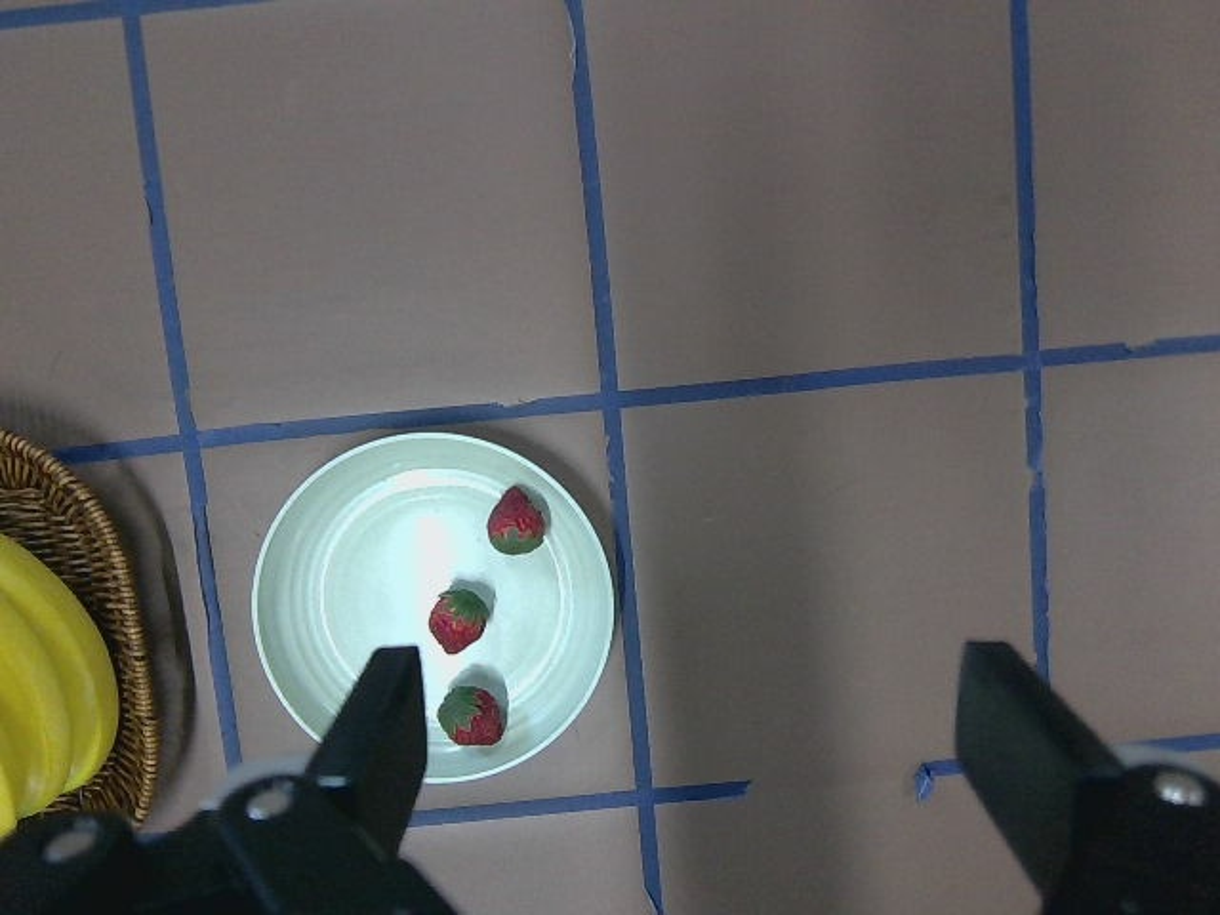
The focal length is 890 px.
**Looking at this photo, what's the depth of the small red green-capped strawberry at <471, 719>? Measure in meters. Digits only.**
0.490

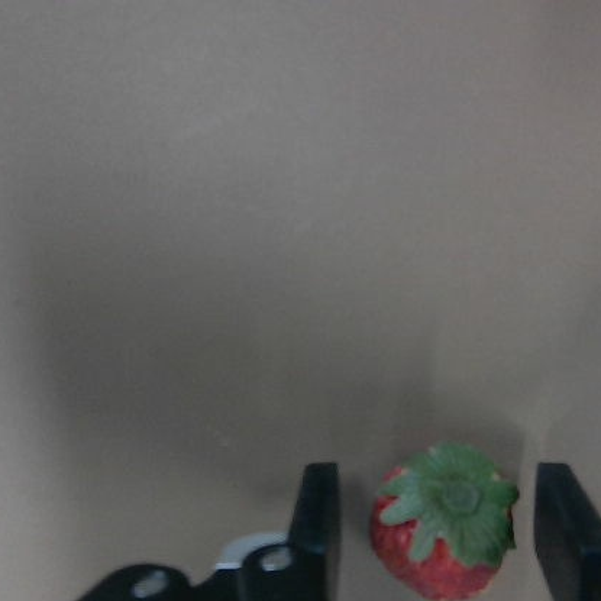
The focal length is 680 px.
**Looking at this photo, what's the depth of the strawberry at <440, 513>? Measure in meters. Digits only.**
0.139

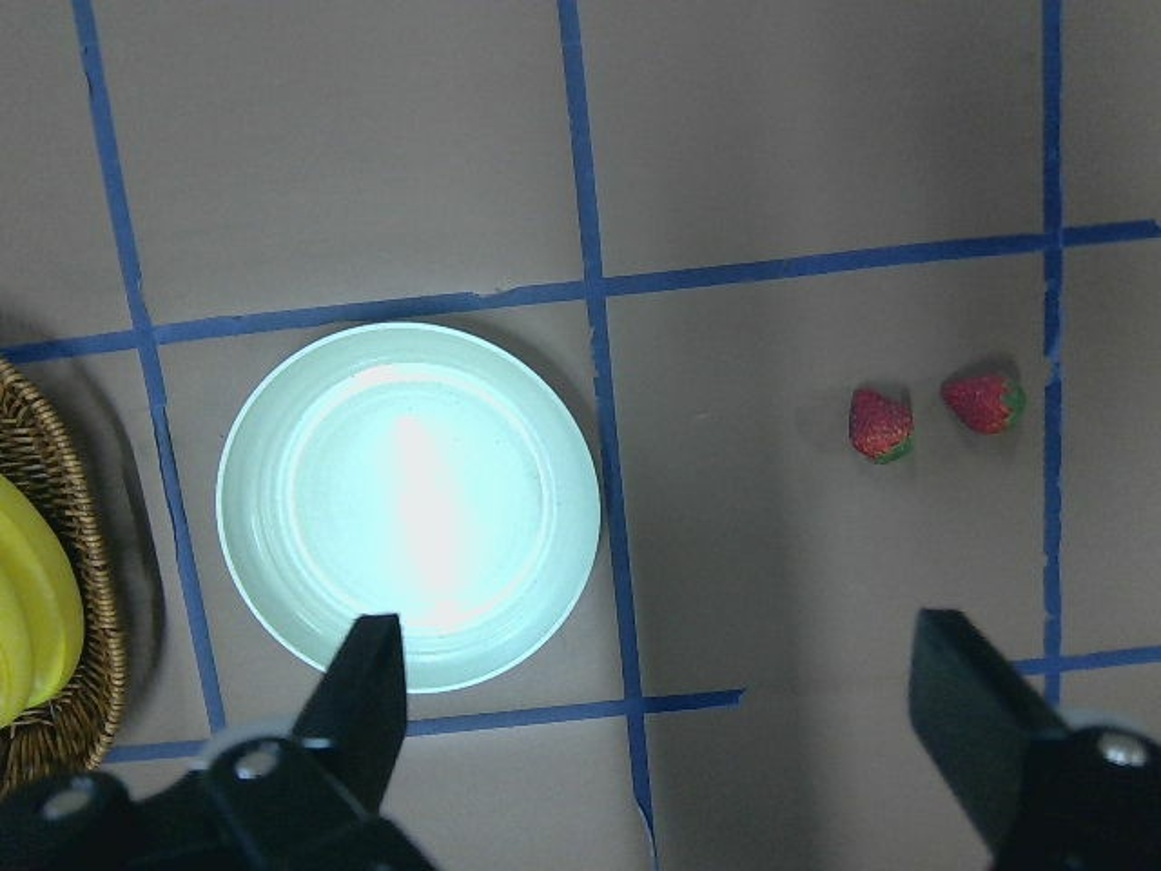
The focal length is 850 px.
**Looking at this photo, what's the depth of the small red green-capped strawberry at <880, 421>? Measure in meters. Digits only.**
0.432

